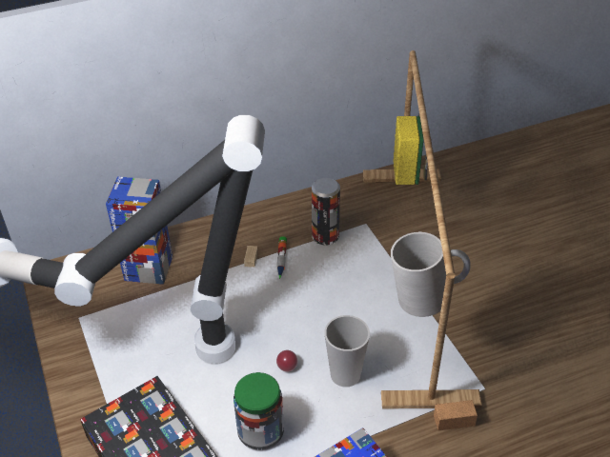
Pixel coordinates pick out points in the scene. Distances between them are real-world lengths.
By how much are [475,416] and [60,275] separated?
66.7 centimetres

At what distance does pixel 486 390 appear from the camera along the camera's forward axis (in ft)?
4.58

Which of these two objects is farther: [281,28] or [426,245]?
[281,28]

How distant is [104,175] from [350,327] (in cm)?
66.1

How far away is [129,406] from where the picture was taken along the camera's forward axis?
1.32 metres

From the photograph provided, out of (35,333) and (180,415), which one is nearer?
(180,415)

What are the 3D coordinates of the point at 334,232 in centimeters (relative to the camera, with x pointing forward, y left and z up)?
(161.2, -5.5, -0.8)

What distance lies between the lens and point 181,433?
4.205 ft

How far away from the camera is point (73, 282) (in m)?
1.19

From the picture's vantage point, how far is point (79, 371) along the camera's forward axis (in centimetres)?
143.3

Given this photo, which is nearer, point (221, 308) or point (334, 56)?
point (221, 308)

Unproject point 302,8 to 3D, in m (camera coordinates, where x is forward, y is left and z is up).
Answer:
(1.653, 0.005, 0.431)

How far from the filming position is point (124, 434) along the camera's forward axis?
1282mm

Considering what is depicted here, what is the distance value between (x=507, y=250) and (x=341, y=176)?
0.51 meters

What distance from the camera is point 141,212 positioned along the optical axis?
1173mm

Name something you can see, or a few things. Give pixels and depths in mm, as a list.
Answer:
- cup (346,338): 1395 mm
- can (325,211): 1567 mm

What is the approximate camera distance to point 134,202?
4.728 feet

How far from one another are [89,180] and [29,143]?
155mm
